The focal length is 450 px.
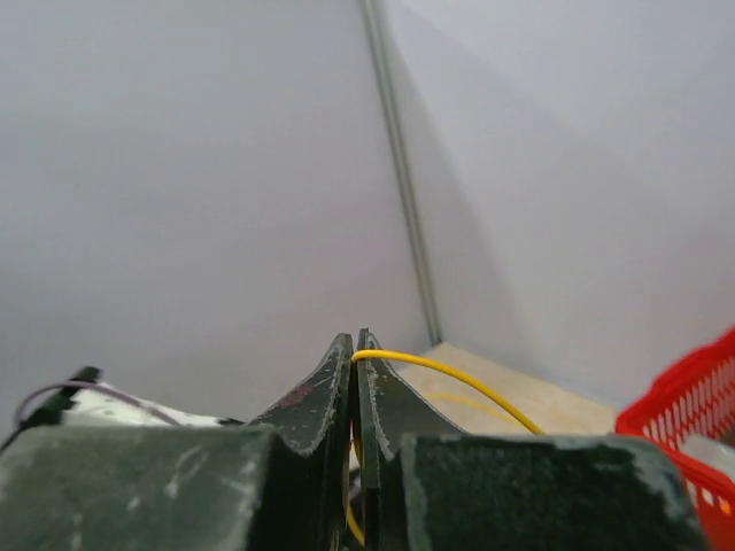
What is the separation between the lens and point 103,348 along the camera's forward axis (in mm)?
831

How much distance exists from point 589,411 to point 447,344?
425 mm

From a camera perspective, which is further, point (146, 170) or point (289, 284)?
point (289, 284)

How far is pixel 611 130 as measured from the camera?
711 mm

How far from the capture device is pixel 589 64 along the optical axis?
0.70 meters

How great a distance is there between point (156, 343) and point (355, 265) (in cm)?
47.8

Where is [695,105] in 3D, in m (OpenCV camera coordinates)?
(0.450, -0.239, 0.610)

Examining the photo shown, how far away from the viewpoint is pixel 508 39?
2.594ft

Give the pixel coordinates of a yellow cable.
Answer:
(448,372)

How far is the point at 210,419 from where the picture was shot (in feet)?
1.94

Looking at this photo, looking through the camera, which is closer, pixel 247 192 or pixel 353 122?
pixel 247 192

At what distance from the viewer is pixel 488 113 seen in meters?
0.89

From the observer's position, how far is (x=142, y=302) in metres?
0.85

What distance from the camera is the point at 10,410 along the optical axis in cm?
76.7

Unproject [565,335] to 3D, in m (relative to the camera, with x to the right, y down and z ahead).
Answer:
(0.413, 0.118, 0.934)

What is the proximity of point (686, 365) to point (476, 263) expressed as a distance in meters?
0.53

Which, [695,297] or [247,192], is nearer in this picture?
[695,297]

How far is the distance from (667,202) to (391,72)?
665 mm
